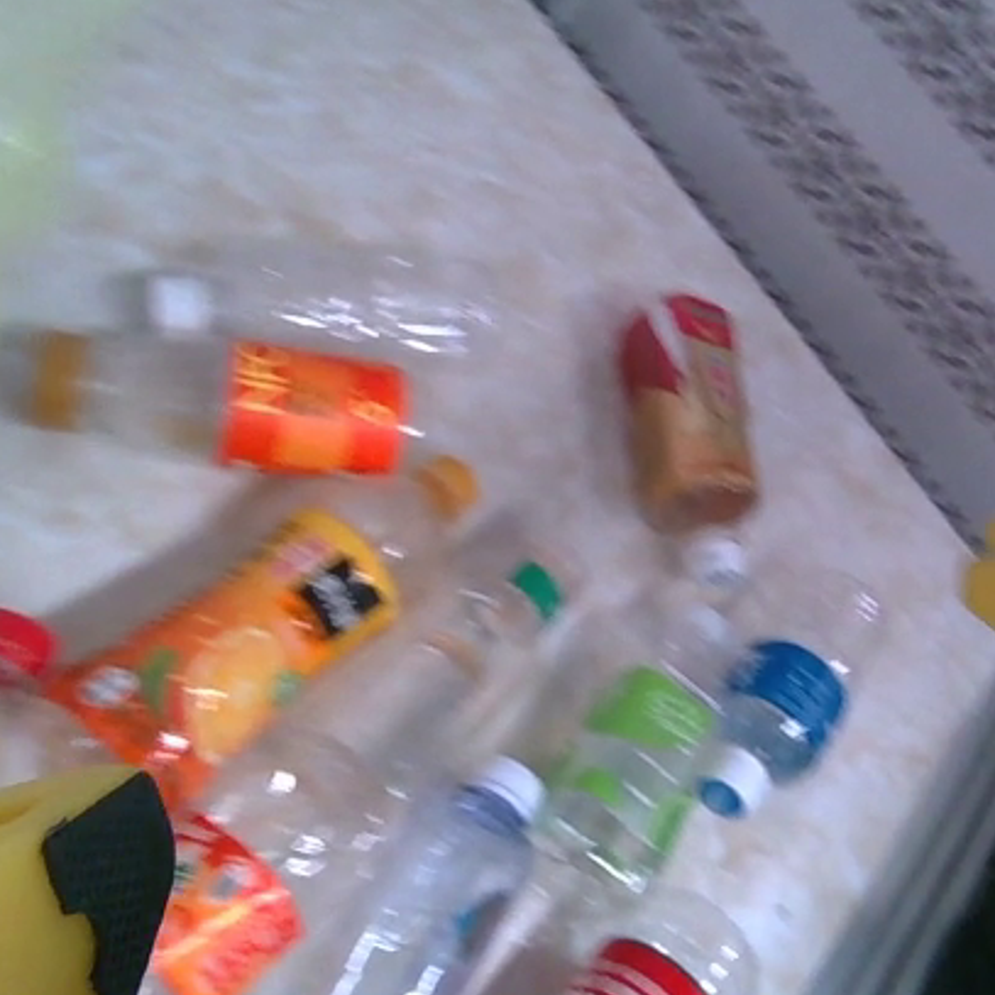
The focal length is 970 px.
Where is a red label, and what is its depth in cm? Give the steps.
Pixel: (306, 414)
Edge pixels: (227, 401), (399, 424)
Size in pixels = √((399 − 227)² + (424 − 401)²) = 174 px
Actual size ≈ 7.2 cm
Distance = focal length × actual size / size in pixels = 970 × 7.2 / 174 = 40.1 cm
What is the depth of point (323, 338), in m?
0.508
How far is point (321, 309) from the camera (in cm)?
51.6
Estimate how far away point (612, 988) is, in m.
0.365
